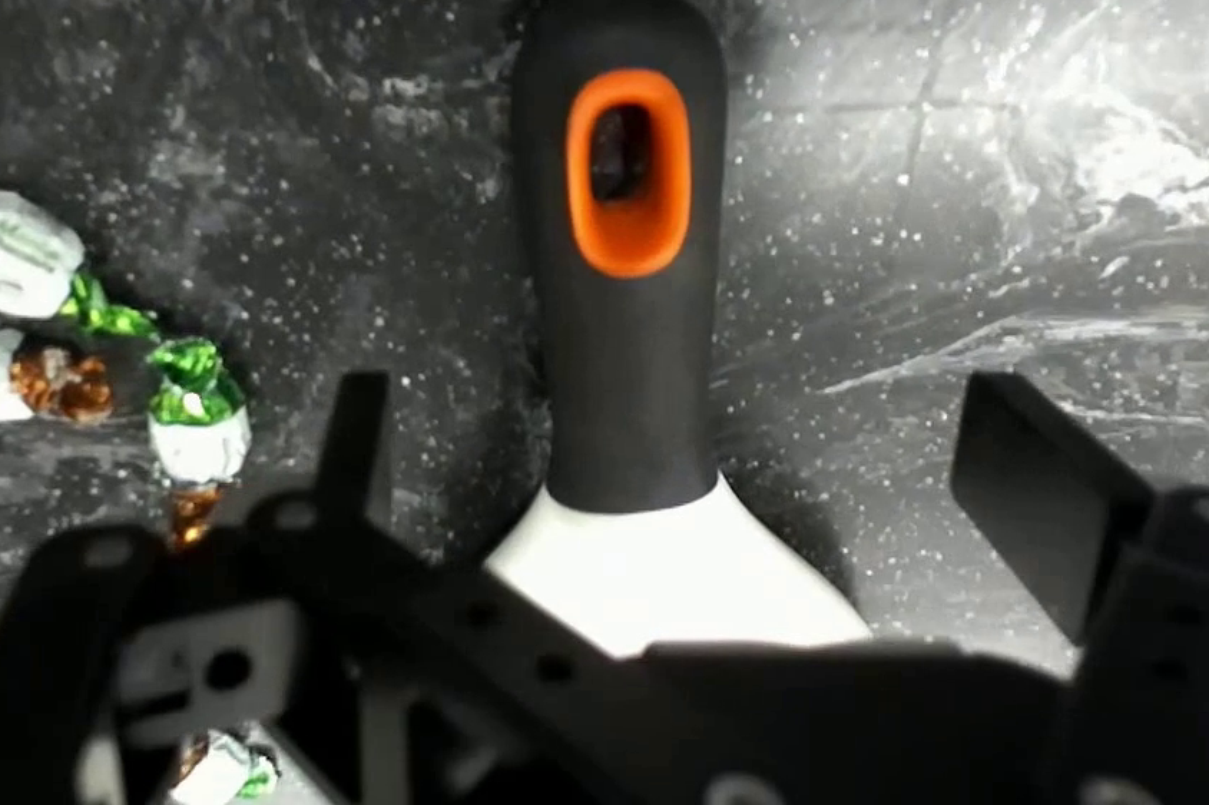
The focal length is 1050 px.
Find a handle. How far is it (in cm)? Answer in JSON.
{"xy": [620, 65], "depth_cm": 16.8}
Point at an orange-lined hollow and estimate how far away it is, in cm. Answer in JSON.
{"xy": [633, 227], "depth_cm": 18.5}
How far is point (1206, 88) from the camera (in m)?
0.200
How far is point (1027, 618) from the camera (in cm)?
28.9
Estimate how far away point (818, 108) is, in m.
0.199
